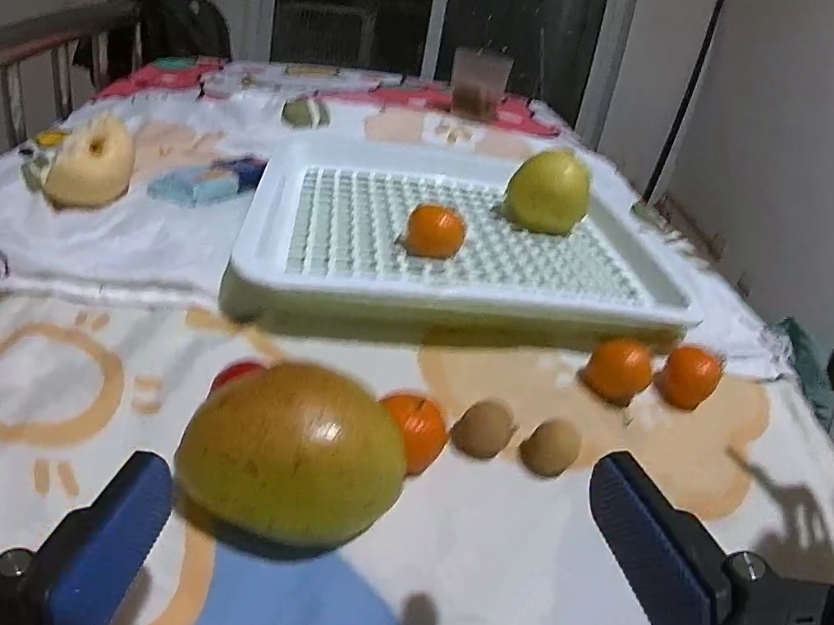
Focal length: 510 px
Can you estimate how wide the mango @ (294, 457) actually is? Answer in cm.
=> 7.8 cm
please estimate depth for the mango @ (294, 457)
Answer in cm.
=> 15.2 cm
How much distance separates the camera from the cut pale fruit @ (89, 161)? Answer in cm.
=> 34.0 cm
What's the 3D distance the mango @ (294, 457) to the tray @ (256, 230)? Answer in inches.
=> 7.2 in
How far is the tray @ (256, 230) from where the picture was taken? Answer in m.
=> 0.300 m
